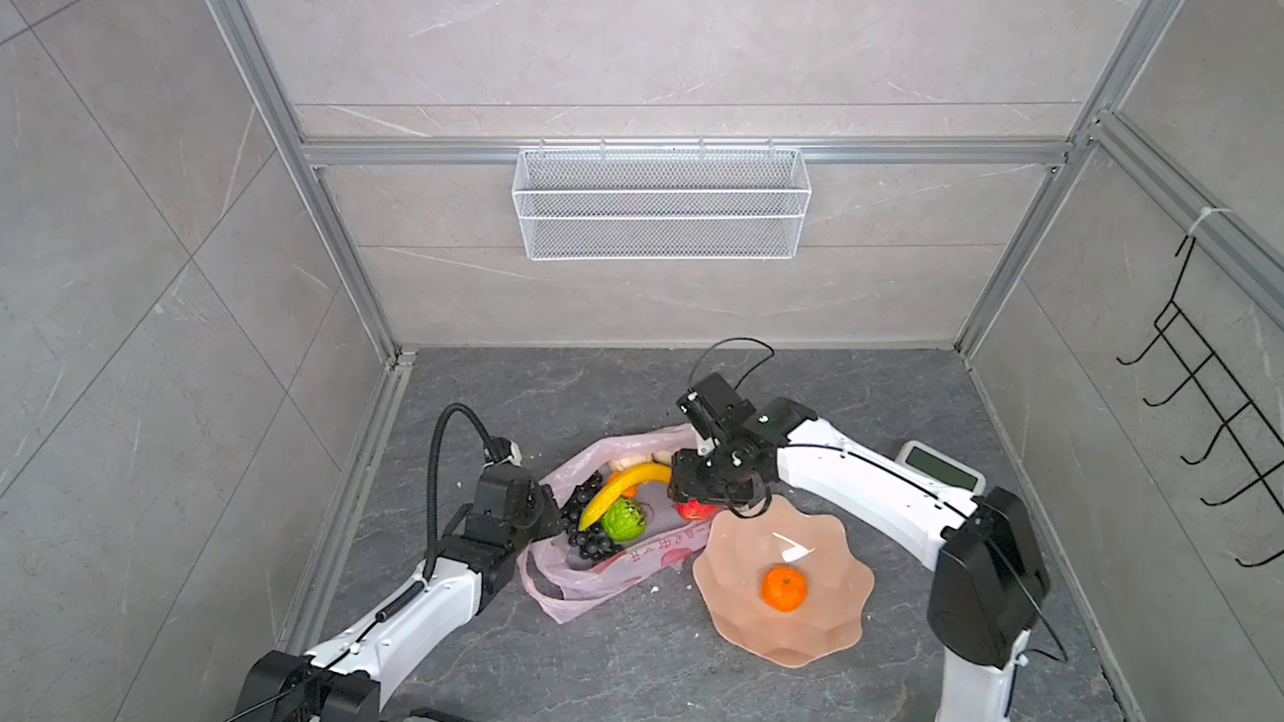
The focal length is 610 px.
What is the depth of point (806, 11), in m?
0.804
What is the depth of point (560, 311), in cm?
120.5
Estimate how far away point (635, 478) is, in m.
0.951
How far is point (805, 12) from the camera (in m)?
0.804
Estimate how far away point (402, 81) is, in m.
0.869
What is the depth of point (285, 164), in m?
0.925
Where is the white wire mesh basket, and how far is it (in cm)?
(771, 187), 93.9 cm
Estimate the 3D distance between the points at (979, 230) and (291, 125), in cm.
112.9
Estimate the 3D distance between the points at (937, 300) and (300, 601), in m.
1.253
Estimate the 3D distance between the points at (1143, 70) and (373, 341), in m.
1.340
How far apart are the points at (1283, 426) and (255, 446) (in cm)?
127.1
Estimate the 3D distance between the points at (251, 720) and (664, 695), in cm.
52.7
